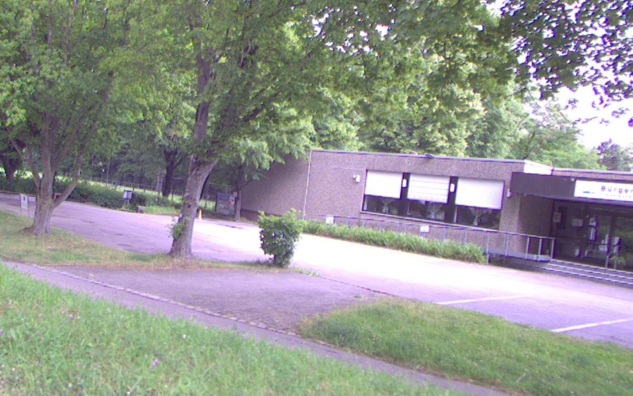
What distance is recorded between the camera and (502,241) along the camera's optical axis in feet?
99.2

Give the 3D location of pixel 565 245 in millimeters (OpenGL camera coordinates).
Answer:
(11392, -2155, -33452)

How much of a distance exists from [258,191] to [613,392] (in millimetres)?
32107

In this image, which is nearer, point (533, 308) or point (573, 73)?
point (573, 73)

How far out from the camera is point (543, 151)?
75932mm

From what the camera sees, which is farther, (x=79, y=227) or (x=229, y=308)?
(x=79, y=227)

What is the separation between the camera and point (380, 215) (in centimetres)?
3447

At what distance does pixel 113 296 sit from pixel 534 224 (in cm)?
2410

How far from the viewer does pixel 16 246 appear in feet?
46.1

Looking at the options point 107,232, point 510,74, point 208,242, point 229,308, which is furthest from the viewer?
point 208,242

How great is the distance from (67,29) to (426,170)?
66.5 feet

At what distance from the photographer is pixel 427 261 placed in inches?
1049

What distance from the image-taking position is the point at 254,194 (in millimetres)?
40824

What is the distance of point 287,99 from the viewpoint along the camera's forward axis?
1323 centimetres

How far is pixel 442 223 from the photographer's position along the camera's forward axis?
105 feet

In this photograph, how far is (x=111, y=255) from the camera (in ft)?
48.9

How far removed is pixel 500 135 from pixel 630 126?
189 feet

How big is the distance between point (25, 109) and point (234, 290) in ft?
20.8

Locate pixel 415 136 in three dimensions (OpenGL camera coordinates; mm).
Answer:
(8842, 5431, -62961)

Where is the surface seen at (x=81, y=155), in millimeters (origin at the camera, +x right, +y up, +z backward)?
(-6291, 1100, -16743)

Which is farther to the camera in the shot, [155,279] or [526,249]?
[526,249]

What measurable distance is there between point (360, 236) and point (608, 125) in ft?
71.9

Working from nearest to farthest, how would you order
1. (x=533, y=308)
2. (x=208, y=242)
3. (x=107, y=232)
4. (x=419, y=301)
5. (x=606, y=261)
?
(x=419, y=301) < (x=533, y=308) < (x=107, y=232) < (x=208, y=242) < (x=606, y=261)
